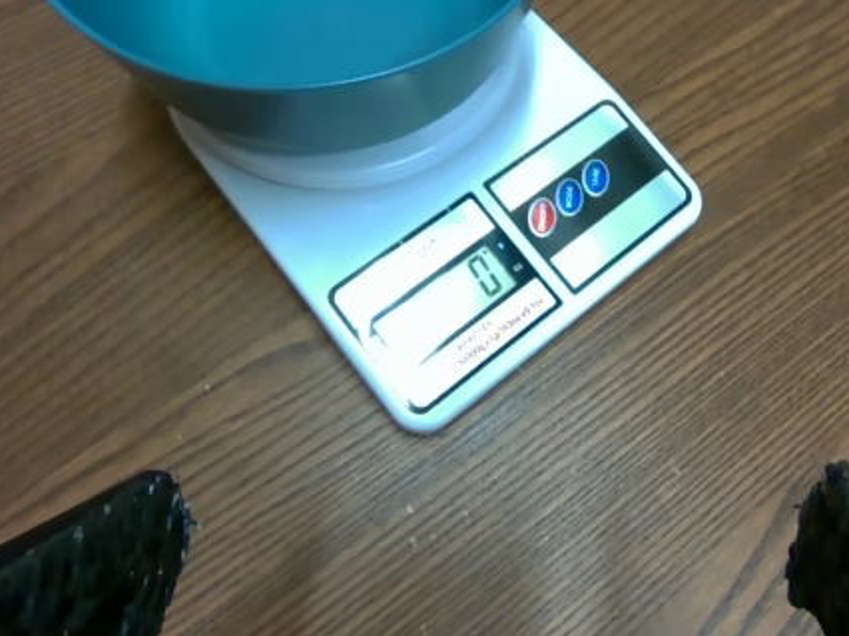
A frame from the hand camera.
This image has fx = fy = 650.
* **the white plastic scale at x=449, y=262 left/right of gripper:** Left
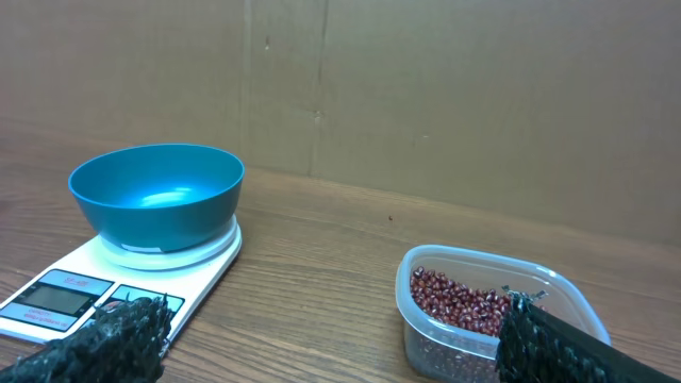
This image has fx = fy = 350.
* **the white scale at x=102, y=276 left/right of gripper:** Left
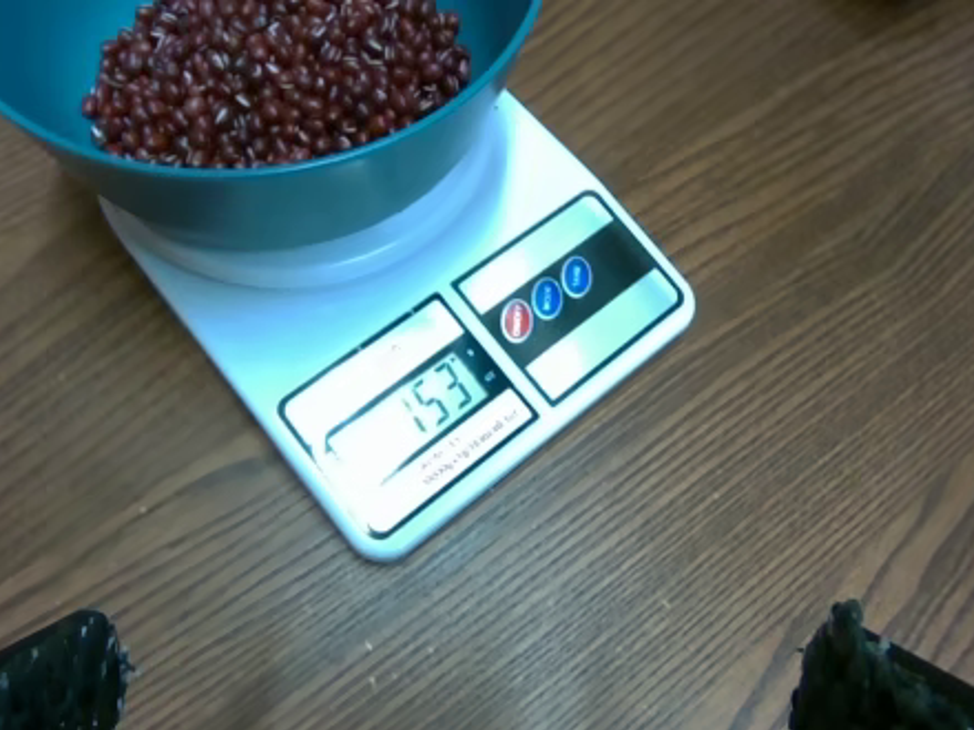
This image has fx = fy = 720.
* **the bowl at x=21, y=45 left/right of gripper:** Left
